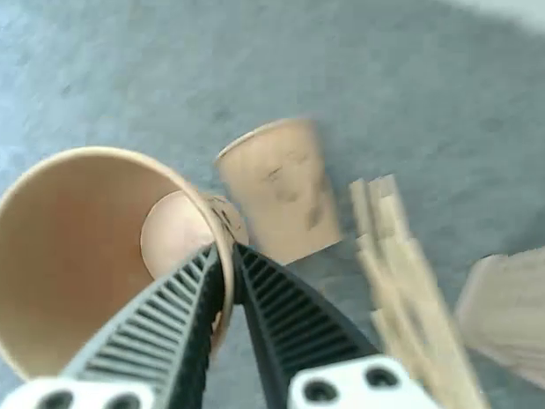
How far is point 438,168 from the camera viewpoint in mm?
355

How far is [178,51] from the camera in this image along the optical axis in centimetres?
34.7

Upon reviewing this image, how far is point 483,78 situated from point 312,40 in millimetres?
162

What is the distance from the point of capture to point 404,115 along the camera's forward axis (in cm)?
36.2

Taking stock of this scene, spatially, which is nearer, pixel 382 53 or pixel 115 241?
pixel 115 241

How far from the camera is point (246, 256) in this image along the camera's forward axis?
0.414 feet

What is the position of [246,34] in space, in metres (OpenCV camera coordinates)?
(-0.023, -0.152, 0.359)

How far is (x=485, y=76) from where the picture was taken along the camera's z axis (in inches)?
14.80

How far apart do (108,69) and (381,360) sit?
33.1 cm

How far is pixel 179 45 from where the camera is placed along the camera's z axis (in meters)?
0.348

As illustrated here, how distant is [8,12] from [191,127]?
0.585 ft

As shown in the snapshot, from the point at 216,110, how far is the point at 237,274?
0.810ft

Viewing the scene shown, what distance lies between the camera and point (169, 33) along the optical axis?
1.140 feet

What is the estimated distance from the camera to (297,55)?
1.188 ft

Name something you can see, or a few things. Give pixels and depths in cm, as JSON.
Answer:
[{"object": "brown paper cup", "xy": [67, 247], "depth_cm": 16.3}]

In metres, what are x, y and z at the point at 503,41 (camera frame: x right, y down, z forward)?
(0.214, -0.151, 0.379)

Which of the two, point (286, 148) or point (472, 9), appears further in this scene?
point (472, 9)

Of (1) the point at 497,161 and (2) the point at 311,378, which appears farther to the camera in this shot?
(1) the point at 497,161
